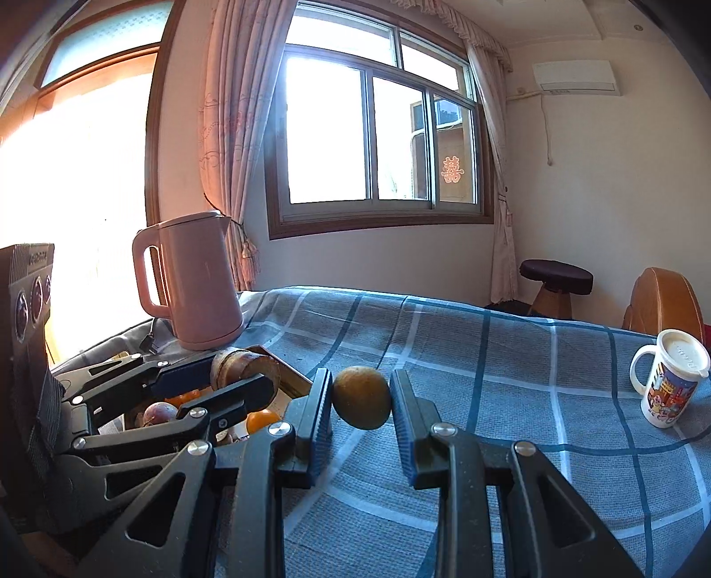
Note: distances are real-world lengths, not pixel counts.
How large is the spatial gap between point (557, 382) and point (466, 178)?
6.986ft

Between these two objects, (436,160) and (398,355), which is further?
(436,160)

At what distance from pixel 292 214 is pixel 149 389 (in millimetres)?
1226

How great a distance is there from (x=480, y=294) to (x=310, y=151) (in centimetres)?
177.7

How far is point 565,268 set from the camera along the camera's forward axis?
5.236 ft

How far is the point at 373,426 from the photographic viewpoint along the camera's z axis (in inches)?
4.24

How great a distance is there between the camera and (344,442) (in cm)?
23.7

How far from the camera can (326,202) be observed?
1.316 metres

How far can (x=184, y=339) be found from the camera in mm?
411

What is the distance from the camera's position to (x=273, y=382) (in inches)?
5.86

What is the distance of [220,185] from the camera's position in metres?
0.892

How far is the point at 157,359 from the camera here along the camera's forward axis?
0.370m

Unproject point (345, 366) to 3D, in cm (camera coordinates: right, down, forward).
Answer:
(-1.8, 8.1, 36.2)

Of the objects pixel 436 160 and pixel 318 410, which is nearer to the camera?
pixel 318 410

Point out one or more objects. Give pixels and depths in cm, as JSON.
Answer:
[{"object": "round fruit", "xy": [361, 397], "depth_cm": 10.6}, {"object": "table", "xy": [511, 378], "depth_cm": 30.0}]

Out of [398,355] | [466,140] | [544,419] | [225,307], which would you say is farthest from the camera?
[466,140]

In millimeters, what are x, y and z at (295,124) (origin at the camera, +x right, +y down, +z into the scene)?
(-317, -911, 1123)

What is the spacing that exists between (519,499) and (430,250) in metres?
1.787
